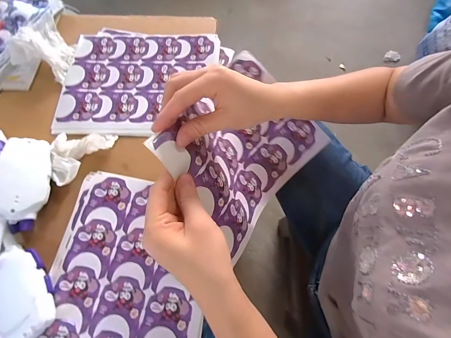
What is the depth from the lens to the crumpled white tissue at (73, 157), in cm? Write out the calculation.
Opposite edges: (58, 186), (116, 136)
Physical size across the view ≈ 11.5 cm
Apparent size = sqrt((116 - 58)^2 + (186 - 136)^2) = 77 px
Focal length ≈ 250 px
Distance = focal length * physical size / apparent size = 250 * 11.5 / 77 = 37.3 cm
